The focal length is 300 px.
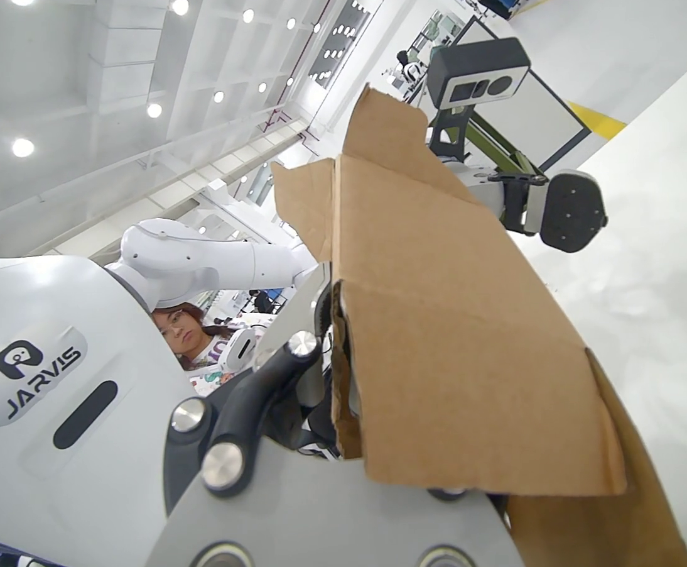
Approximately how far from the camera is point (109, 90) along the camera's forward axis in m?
3.807

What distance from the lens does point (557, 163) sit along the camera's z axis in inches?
53.40

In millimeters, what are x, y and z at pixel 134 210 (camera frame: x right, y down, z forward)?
(-3581, -1247, 4935)

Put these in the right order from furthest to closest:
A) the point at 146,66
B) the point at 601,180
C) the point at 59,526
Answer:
the point at 146,66, the point at 601,180, the point at 59,526

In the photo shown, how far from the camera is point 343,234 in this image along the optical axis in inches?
3.42

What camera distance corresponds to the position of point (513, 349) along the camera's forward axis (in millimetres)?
76

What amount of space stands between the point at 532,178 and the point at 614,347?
21.0 cm

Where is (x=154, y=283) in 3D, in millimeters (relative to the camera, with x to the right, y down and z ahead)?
(-290, -2, 454)

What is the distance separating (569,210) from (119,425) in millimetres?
459

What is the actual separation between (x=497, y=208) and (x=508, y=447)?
8.90 inches

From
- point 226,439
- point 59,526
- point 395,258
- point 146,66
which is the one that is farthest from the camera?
point 146,66

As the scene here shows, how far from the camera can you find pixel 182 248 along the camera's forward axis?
47.5 centimetres

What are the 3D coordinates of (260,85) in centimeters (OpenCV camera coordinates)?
(-182.2, -425.5, 600.3)

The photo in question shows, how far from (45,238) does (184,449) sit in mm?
6053

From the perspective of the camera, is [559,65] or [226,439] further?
[559,65]

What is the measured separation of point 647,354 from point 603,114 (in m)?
1.602

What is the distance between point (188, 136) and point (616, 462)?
650.3 cm

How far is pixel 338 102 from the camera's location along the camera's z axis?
6024 millimetres

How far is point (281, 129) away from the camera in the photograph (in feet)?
21.687

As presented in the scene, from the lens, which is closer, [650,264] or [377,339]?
[377,339]

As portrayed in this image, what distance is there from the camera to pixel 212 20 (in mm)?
4037

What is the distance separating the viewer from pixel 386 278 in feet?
0.262
